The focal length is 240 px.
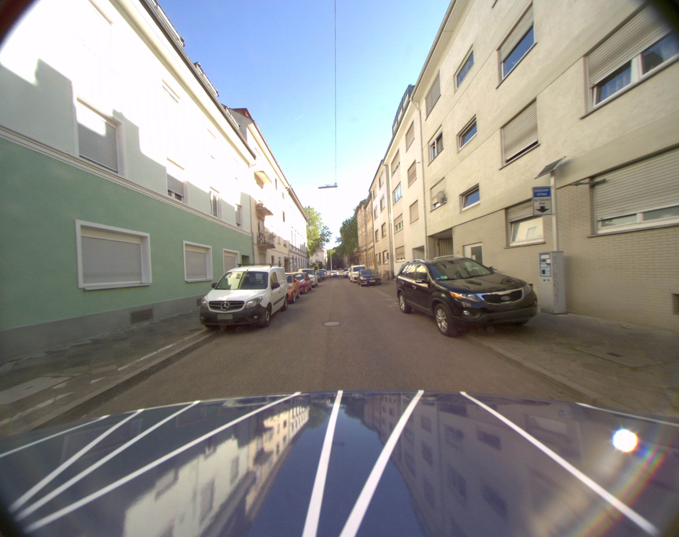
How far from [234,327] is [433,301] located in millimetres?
4850

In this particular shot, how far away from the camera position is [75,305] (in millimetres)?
5555

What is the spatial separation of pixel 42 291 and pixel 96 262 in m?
1.48

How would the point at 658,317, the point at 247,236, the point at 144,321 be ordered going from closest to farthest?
the point at 658,317
the point at 144,321
the point at 247,236

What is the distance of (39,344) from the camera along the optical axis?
4804 millimetres

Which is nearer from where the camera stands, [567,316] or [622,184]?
[622,184]

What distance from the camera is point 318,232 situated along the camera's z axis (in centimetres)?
5968

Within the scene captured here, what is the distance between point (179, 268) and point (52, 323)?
4.37m

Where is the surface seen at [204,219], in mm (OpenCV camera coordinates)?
(-6408, -2428, 11179)

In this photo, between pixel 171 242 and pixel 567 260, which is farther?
pixel 171 242

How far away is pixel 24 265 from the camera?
4.69 metres

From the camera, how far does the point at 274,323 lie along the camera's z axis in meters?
7.87

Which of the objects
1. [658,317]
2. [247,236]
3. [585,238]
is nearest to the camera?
[658,317]

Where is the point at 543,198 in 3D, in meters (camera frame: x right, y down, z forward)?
(5.19, -1.87, 6.12)

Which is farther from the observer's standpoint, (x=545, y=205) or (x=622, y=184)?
(x=545, y=205)

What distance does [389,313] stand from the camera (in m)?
8.71

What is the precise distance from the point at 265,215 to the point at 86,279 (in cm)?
1544

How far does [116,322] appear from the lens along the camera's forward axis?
21.3 ft

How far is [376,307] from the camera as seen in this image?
10245 millimetres

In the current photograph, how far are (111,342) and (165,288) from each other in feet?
9.12

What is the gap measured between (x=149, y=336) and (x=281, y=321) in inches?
141

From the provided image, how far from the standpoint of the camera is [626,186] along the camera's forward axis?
192 inches

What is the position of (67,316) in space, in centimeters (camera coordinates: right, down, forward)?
(-617, 102, 538)
